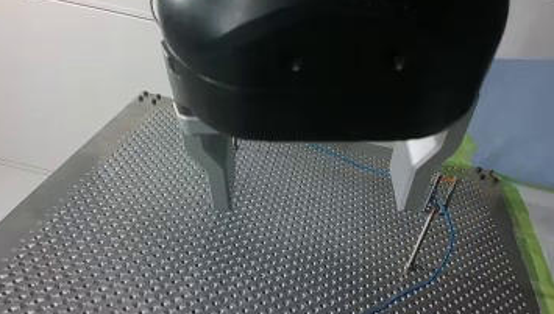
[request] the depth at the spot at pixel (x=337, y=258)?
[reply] around 0.717 m
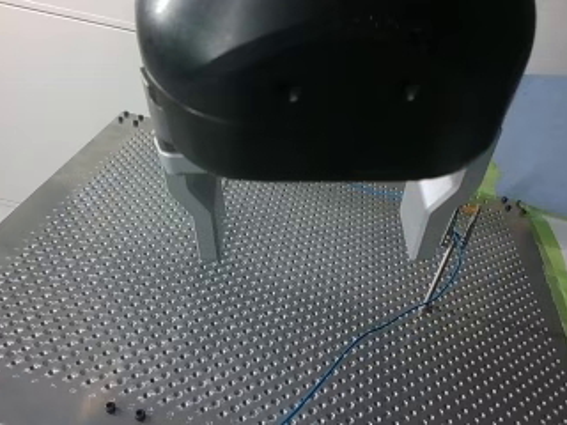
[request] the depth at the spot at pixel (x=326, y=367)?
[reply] around 0.619 m
